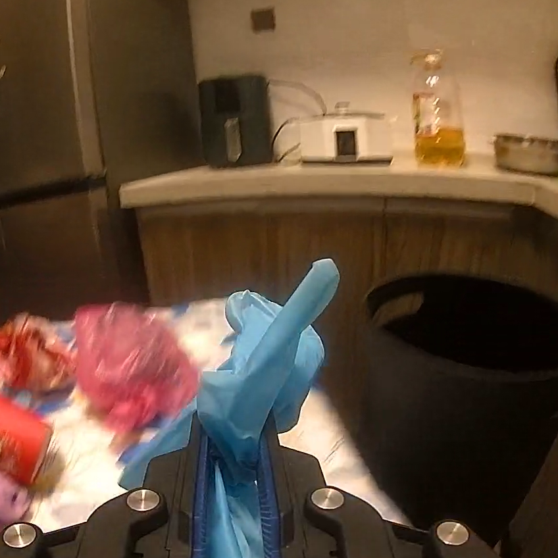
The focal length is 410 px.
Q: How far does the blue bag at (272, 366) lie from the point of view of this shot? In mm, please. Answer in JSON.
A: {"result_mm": 100}
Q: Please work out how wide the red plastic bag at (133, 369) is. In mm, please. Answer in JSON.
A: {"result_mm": 94}
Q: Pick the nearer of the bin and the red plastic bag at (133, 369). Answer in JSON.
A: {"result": "bin"}
